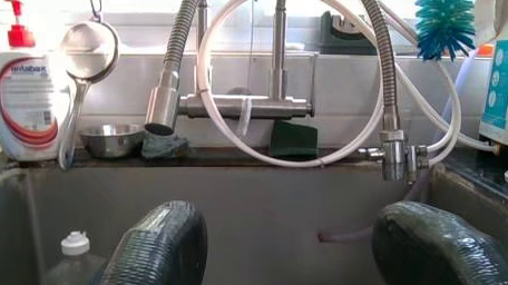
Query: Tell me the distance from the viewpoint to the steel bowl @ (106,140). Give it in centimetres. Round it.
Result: Around 55 centimeters.
